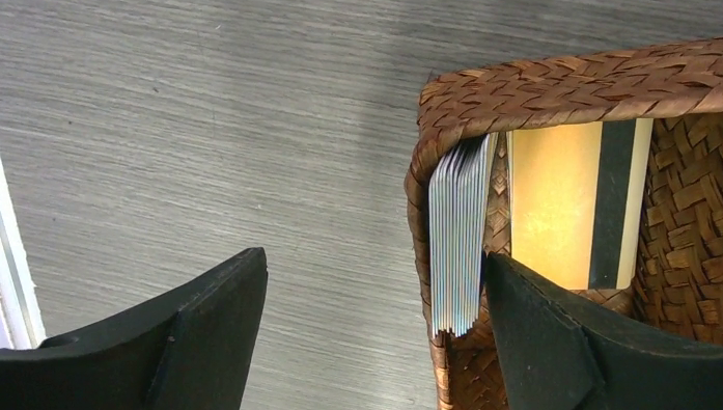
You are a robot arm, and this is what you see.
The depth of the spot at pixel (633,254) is 19cm.
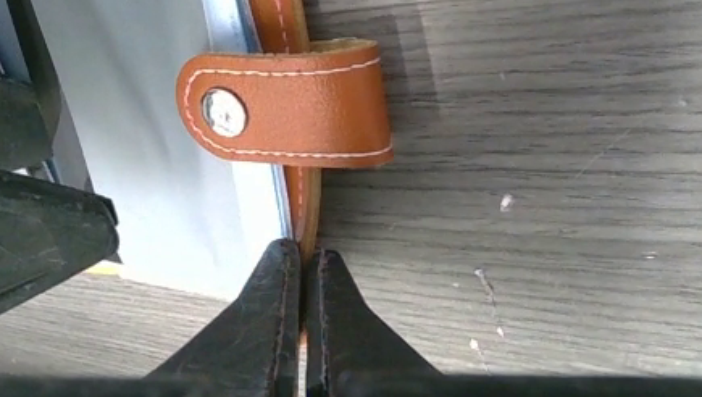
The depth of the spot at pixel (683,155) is 11cm.
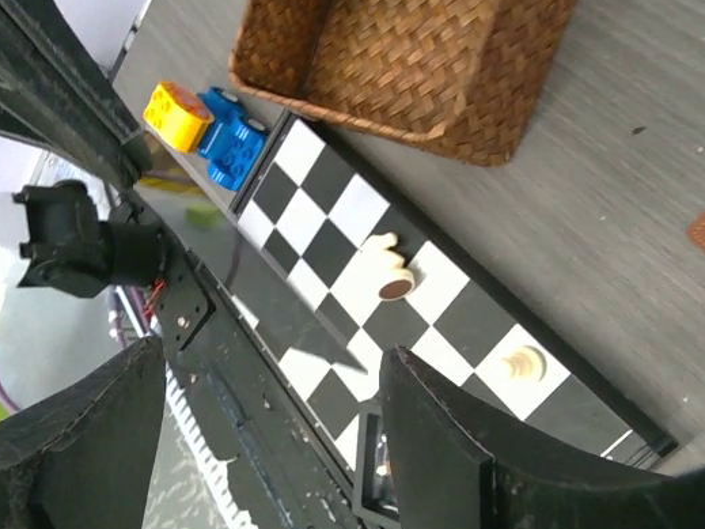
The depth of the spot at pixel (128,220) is 59cm.
